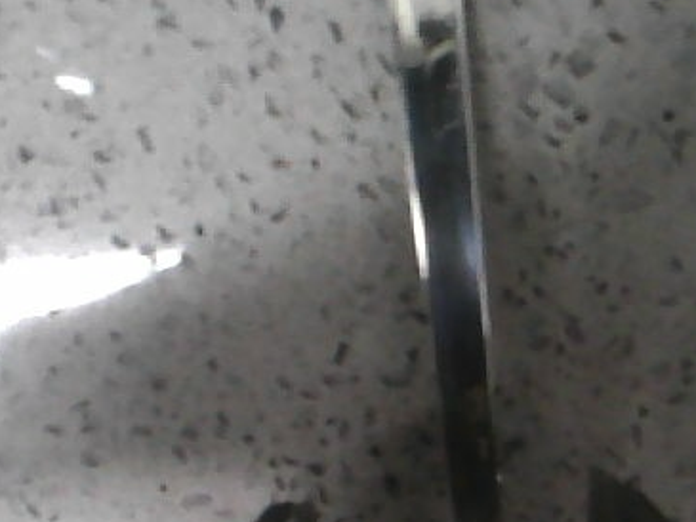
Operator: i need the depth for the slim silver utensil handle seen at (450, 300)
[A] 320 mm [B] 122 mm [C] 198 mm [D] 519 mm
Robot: [B]
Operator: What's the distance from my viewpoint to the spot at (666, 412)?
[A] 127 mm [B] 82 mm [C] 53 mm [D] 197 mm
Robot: [A]
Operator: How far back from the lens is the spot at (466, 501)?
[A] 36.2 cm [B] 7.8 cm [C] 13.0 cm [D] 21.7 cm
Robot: [C]
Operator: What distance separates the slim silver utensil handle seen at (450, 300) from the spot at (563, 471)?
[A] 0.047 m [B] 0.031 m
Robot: [B]
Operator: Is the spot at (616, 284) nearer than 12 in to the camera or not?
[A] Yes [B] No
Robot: [A]
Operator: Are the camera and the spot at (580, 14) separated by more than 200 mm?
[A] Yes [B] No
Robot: [B]
